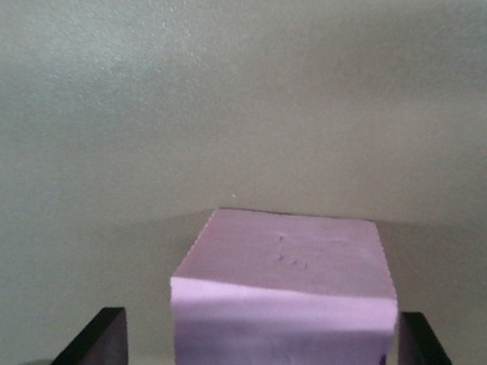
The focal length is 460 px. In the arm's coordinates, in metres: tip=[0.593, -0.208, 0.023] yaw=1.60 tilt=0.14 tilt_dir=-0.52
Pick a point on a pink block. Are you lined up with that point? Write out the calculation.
Pink block: pixel (284, 304)
Spot straight below the gripper: (263, 334)
Offset right in the picture ≈ 0.011 m
Offset up in the picture ≈ 0.028 m
Picture right, in the arm's axes = (cos(yaw), sin(yaw)) = (cos(1.60), sin(1.60)) = (-0.029, 1.000)
Picture up, in the arm's axes = (-sin(yaw), cos(yaw)) = (-1.000, -0.029)
Move = offset right · picture right + offset up · picture up = 0.011 · (-0.029, 1.000) + 0.028 · (-1.000, -0.029) = (-0.028, 0.010) m
Target = tip + move = (0.593, -0.208) + (-0.028, 0.010) = (0.565, -0.198) m
Distance to move = √((-0.028)² + 0.010²) = 0.030 m
Lined up (within 0.02 m)? 0.030 ≥ 0.02, so no
